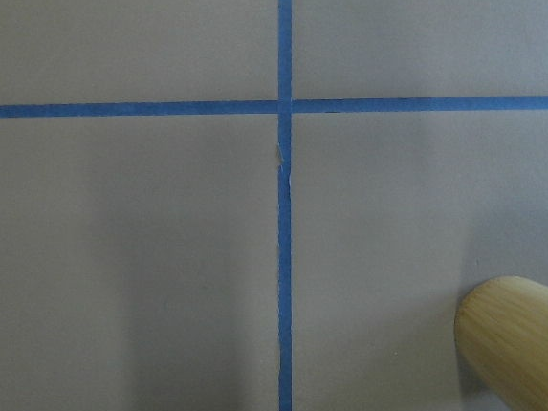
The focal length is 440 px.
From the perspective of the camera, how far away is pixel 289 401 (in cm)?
34.5

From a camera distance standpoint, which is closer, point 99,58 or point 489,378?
point 489,378

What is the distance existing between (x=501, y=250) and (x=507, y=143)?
0.081 meters

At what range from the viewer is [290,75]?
1.099 ft

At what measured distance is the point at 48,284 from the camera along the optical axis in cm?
35.0

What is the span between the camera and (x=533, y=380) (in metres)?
0.243

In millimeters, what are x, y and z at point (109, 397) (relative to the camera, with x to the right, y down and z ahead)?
(-130, 152, 352)

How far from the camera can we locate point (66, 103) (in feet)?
1.124

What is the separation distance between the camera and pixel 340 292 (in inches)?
13.38

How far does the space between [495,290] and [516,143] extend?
4.34 inches

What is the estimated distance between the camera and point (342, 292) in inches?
13.37

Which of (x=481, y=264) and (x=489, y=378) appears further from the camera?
(x=481, y=264)

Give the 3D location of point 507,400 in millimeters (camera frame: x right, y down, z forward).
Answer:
(141, 118, 267)

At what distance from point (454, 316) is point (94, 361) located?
0.927 feet

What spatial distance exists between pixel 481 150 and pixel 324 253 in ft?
0.463

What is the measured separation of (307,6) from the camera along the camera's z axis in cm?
33.2

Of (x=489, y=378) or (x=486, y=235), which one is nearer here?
(x=489, y=378)

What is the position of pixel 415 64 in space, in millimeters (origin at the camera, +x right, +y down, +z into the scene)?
(106, -106, 331)

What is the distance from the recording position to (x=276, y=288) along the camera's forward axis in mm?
342

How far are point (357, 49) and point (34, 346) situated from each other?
0.342m

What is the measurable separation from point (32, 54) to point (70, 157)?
3.36 inches
